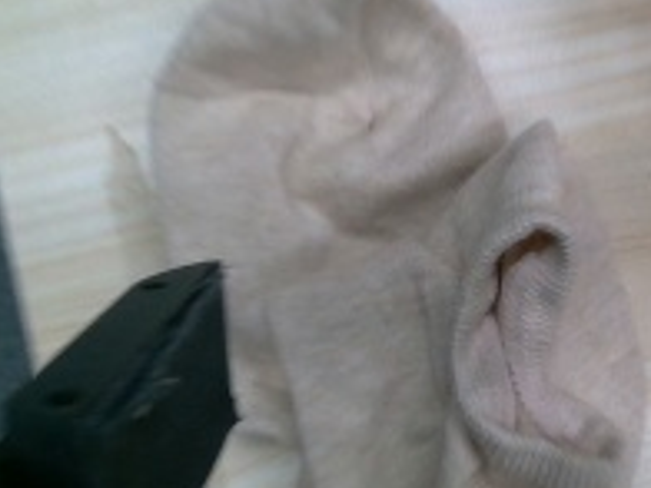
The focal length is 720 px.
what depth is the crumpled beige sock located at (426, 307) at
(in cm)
Around 17.0 cm

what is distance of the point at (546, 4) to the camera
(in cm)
Around 17.9 cm

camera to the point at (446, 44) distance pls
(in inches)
Around 7.1 in

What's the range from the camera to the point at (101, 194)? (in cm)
Around 18.5 cm

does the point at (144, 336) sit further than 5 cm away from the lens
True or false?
True

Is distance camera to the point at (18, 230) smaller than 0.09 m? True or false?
False

